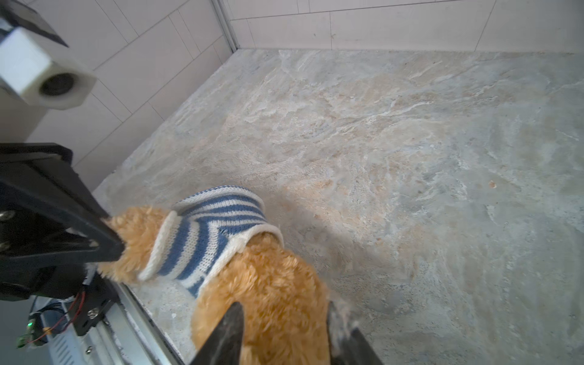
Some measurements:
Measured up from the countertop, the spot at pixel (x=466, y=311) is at 0.0 cm.
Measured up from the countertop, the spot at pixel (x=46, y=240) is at 21.0 cm.
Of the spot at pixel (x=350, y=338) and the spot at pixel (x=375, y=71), the spot at pixel (x=350, y=338) is higher.
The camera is 29.6 cm above the countertop.
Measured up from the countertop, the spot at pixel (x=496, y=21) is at 3.3 cm.
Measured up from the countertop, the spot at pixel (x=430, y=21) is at 3.7 cm.
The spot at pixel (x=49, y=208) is 23.1 cm above the countertop.
